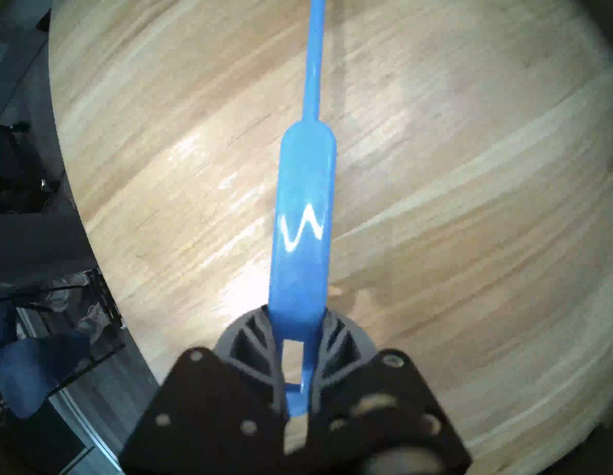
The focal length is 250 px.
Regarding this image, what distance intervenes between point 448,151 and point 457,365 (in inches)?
4.65

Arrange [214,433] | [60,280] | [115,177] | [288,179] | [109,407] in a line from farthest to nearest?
[109,407]
[60,280]
[115,177]
[288,179]
[214,433]

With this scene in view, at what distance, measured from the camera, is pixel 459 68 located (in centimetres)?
11.6

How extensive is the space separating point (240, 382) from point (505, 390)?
0.17m

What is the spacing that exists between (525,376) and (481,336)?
49 mm

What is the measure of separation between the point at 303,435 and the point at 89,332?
1.25 meters

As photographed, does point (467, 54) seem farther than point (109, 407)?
No

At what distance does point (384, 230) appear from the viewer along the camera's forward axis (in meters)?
0.13

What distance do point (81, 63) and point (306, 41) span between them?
177 millimetres

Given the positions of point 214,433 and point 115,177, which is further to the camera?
point 115,177

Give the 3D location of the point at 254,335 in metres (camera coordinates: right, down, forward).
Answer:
(-0.019, 0.037, 0.092)

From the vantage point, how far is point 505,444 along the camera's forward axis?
0.13m

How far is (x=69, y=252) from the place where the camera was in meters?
0.33

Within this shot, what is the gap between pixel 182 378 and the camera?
0.07 meters

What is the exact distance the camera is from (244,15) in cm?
12.7

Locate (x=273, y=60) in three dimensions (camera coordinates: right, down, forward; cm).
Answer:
(-1.7, -9.7, 12.8)

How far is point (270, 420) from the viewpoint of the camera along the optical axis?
54mm

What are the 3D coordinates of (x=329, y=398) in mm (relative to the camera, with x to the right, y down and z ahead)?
(7, 45, 67)

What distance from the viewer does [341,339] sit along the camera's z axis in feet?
0.30

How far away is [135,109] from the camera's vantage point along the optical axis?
0.465 ft

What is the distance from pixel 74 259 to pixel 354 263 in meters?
0.46

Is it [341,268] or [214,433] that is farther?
[341,268]

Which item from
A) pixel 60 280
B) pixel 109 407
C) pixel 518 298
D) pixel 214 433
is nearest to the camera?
pixel 214 433
